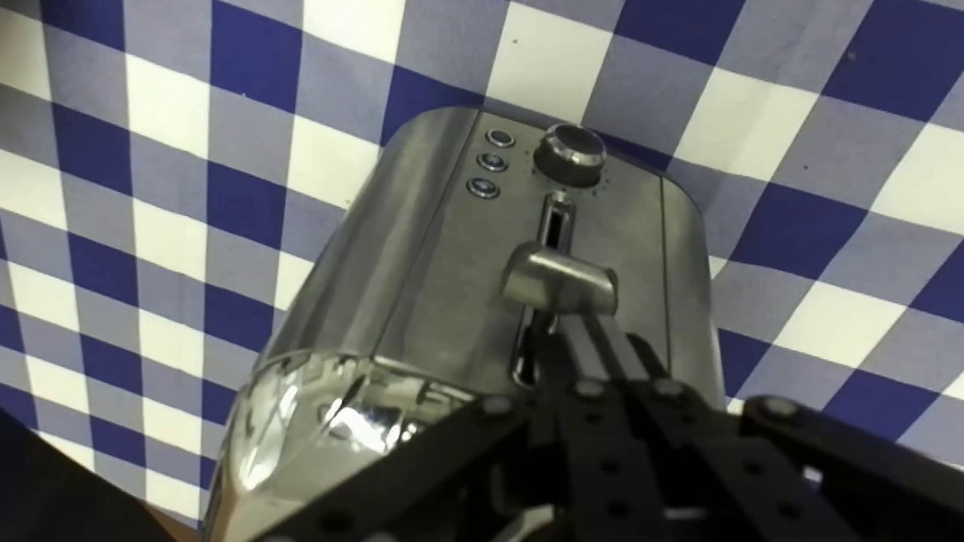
The true width of the knob is 1in.
The estimated distance from the knob @ (573, 150) to the metal lever @ (561, 281) is 3in.
Of the metal lever and the knob, the one nearer the lens is the metal lever.
